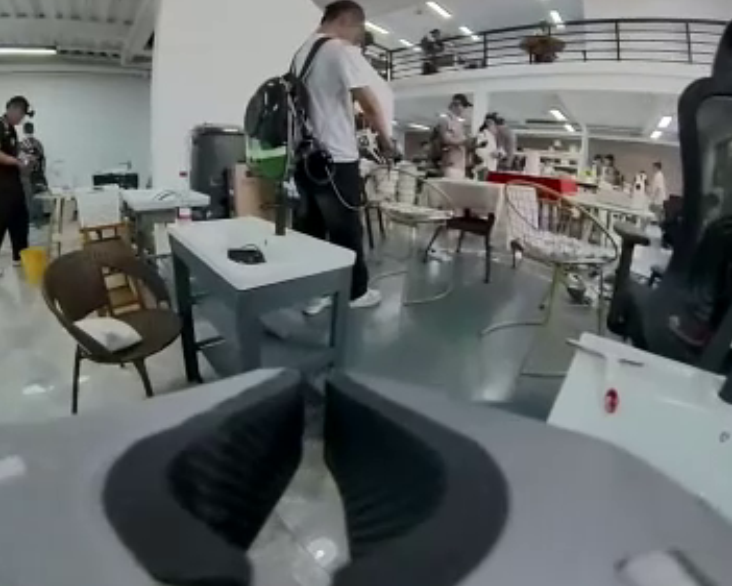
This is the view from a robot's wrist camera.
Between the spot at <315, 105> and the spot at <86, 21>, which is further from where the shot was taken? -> The spot at <86, 21>
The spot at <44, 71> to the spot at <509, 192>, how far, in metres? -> 5.80m
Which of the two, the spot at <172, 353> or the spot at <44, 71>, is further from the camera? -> The spot at <44, 71>
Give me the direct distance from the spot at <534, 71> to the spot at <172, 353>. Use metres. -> 6.30m
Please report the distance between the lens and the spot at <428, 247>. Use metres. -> 2.48m
